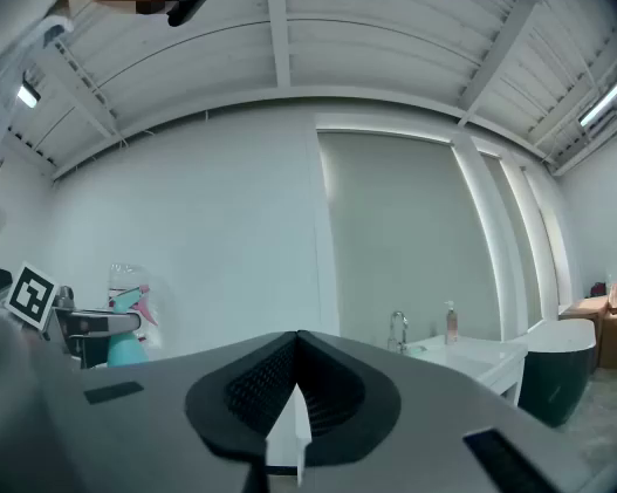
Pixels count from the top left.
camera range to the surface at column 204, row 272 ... 3.0 feet
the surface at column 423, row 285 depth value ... 3.7 feet
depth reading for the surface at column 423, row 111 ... 4.6 feet
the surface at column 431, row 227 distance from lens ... 4.1 feet
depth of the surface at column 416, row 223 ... 4.1 feet
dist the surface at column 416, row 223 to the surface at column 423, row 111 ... 4.2 feet
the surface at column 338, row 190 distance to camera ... 4.3 feet
